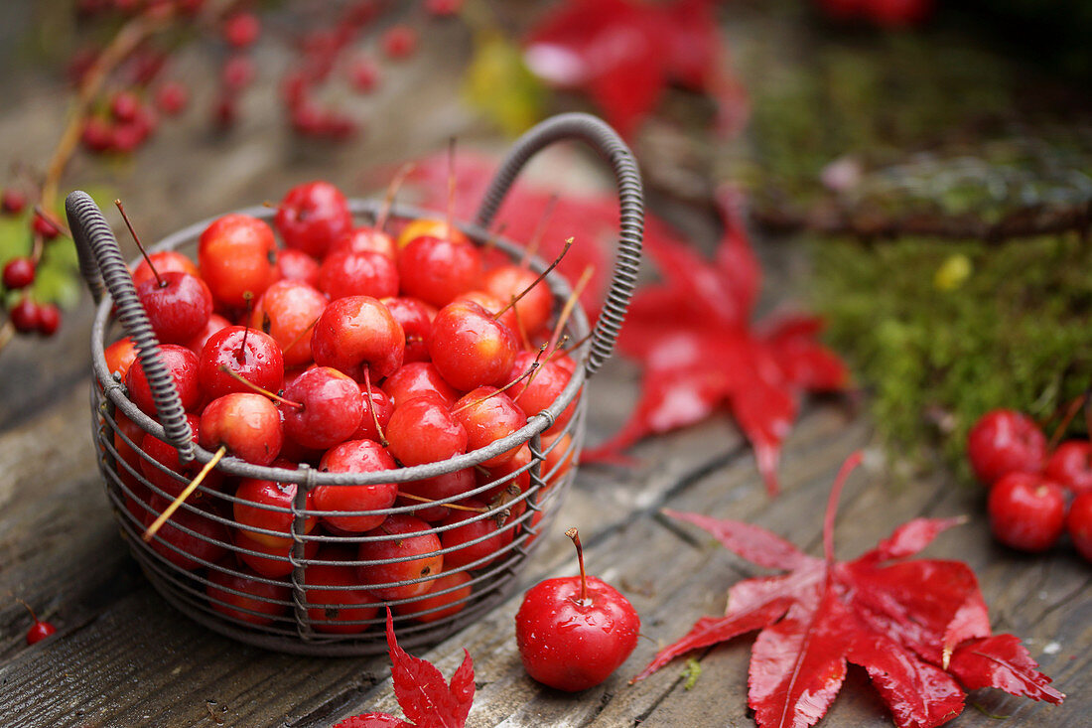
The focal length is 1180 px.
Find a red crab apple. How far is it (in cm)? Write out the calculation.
Location: (575, 629)
Edges: (548, 683), (599, 580)
Apparent size = √((599 - 548)² + (683 - 580)²) = 115 px
Physical size ≈ 2.4 cm
Distance = focal length × physical size / apparent size = 1180 × 2.4 / 115 = 24.6 cm
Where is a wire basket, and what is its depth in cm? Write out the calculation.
Location: (290, 568)
Edges: (132, 551), (617, 333)
Apparent size = √((617 - 132)² + (551 - 333)²) = 532 px
Physical size ≈ 11.3 cm
Distance = focal length × physical size / apparent size = 1180 × 11.3 / 532 = 25.1 cm
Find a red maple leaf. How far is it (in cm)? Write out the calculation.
Location: (860, 627)
Edges: (699, 620), (1062, 695)
Apparent size = √((1062 - 699)² + (695 - 620)²) = 371 px
Physical size ≈ 8.3 cm
Distance = focal length × physical size / apparent size = 1180 × 8.3 / 371 = 26.4 cm
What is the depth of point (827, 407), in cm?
36.2
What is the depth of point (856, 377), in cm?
37.1
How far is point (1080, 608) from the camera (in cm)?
28.5
